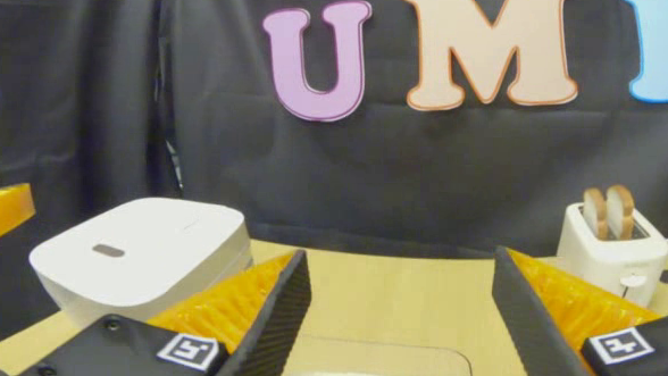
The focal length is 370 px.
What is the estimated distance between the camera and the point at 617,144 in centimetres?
59.7

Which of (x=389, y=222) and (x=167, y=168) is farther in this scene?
(x=167, y=168)

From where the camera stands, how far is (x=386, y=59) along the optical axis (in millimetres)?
741

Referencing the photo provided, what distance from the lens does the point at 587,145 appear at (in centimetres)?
63.3

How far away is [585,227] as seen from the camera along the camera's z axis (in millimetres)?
451

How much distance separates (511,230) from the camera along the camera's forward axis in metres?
0.76

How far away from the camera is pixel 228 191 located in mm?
958

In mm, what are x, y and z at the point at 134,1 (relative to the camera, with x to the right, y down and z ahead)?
(-623, -556, 829)

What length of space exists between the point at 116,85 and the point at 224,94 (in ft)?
1.24

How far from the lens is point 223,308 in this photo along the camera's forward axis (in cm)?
11.3

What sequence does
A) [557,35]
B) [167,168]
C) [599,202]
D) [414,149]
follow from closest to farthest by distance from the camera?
[599,202], [557,35], [414,149], [167,168]

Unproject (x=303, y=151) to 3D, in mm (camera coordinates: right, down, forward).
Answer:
(-73, -97, 878)

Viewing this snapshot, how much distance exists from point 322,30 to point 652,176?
2.757 feet

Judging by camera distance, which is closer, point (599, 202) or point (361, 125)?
point (599, 202)

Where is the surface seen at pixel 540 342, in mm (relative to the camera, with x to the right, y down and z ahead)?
(56, 56, 88)

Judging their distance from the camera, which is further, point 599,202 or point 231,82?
point 231,82

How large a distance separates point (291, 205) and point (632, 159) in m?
0.81

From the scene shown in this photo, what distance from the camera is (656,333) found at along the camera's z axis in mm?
59

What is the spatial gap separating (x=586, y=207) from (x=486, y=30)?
455mm

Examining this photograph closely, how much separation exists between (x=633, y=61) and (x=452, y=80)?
16.22 inches

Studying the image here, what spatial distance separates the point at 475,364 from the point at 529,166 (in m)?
0.49

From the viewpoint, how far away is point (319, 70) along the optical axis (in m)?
0.80

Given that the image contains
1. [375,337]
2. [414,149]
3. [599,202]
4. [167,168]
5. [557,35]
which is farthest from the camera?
[167,168]
